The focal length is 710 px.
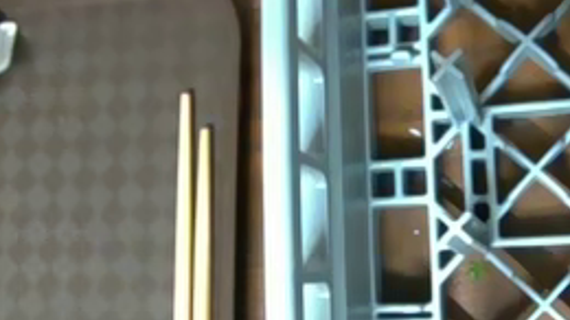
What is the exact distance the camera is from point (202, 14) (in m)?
0.36

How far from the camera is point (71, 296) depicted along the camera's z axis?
361 mm

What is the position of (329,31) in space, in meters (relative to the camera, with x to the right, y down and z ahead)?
(0.018, -0.050, 0.279)

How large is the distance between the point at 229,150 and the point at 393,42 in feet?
0.30

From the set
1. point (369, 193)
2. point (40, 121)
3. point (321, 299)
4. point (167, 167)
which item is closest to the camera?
point (321, 299)

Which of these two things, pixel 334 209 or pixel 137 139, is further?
pixel 137 139

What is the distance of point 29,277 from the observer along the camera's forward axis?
0.37 meters

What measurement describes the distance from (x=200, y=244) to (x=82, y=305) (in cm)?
7.0

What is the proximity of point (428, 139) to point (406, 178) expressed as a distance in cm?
1.9

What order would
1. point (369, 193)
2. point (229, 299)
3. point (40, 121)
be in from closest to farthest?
point (369, 193) < point (229, 299) < point (40, 121)

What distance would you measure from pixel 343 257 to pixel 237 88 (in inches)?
4.52

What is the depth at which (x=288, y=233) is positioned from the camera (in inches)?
8.94

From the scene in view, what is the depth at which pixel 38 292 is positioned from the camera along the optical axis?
0.37 metres

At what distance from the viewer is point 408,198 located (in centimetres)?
29.6

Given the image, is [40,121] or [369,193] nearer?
[369,193]

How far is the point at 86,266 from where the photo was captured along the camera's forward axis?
361 millimetres

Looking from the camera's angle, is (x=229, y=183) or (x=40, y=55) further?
(x=40, y=55)

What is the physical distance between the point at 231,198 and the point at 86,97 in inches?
3.87

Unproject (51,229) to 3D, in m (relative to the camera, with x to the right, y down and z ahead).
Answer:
(-0.116, 0.035, 0.371)

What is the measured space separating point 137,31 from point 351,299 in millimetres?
183

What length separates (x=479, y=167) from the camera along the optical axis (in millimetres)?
294

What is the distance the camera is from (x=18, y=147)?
0.39m

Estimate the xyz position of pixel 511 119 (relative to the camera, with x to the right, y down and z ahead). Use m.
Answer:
(0.097, -0.017, 0.294)
